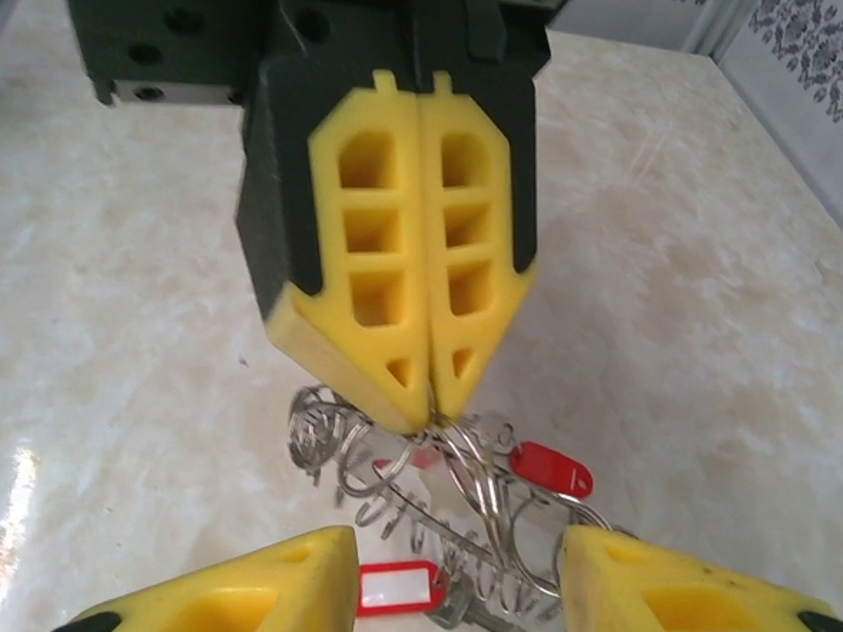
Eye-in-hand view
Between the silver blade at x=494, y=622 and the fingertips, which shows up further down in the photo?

the silver blade at x=494, y=622

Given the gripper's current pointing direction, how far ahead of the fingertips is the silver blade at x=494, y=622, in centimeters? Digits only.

10.7

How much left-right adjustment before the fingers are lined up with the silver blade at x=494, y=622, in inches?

0.6 right

